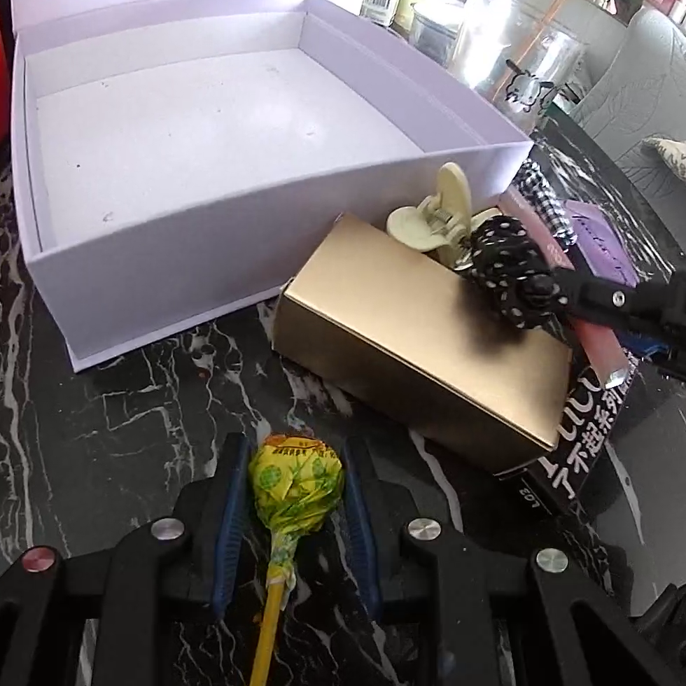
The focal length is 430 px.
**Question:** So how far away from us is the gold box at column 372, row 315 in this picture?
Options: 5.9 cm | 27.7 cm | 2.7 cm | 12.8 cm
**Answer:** 12.8 cm

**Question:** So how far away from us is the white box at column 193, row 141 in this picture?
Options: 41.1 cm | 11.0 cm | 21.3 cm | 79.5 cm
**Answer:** 21.3 cm

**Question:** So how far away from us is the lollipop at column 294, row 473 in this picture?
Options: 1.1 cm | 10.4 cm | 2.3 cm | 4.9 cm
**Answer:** 10.4 cm

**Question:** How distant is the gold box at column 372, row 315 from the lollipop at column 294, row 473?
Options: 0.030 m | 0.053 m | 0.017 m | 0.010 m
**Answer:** 0.053 m

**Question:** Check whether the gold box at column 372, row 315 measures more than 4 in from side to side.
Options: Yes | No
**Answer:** No

